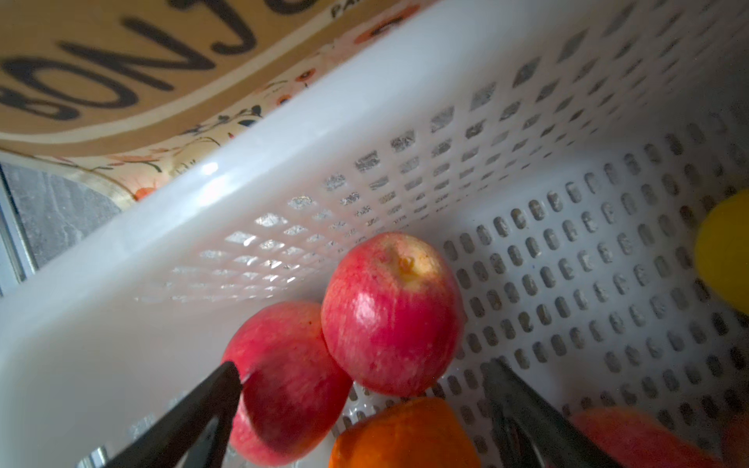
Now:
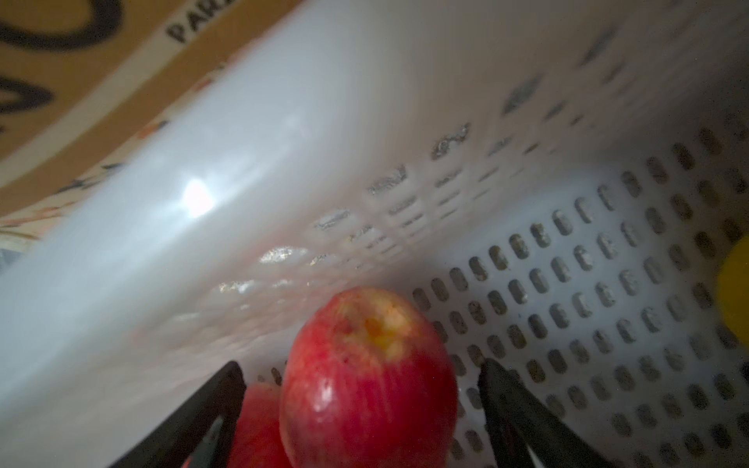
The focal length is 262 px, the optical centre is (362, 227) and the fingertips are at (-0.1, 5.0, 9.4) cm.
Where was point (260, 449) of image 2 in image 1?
[301, 344]
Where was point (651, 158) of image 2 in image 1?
[649, 144]
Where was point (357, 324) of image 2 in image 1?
[392, 258]
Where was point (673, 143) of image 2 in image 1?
[666, 133]
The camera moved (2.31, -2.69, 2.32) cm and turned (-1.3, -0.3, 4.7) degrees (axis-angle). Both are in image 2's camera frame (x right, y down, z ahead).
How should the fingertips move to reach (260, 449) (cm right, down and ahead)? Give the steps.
In image 1: (301, 344)
Lens distortion: small
With the camera's turn undone = (301, 344) rotated by (1.3, 0.3, -4.7) degrees = (312, 341)
Disparity in y = 341 - 449 = -108 px
Pixels from centre = 341 - 227 = 114 px
Depth = (focal length * move down - pixels from centre * move ahead) / disparity = (262 * (-2.69) - 114 * 2.32) / (-108) = (-704.78 - 264.48) / (-108) = -969.26 / (-108) = 9.0 cm
Right of the camera ≈ -3.5 cm
Down from the camera ≈ 7.1 cm
Offset = (right, down, depth) - fingertips = (-3.5, 7.1, 9.0) - (-0.1, 5.0, 9.4) = (-3.4, 2.1, -0.4) cm
Between the fingers? maybe
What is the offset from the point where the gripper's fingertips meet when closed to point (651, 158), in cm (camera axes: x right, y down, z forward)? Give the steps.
In image 1: (649, 144)
Lens distortion: small
With the camera's turn undone = (649, 144) rotated by (1.3, 0.3, -4.7) degrees = (646, 113)
Disparity in y = 113 - 158 = -45 px
Pixels from centre = 113 - 227 = -114 px
Depth = (focal length * move down - pixels from centre * move ahead) / disparity = (262 * (-2.69) - (-114) * 2.32) / (-45) = (-704.78 - (-264.48)) / (-45) = -440.3 / (-45) = 9.8 cm
Right of the camera ≈ 10.8 cm
Down from the camera ≈ -2.4 cm
Offset = (right, down, depth) - fingertips = (10.8, -2.4, 9.8) - (-0.1, 5.0, 9.4) = (10.9, -7.4, 0.4) cm
Between the fingers? no
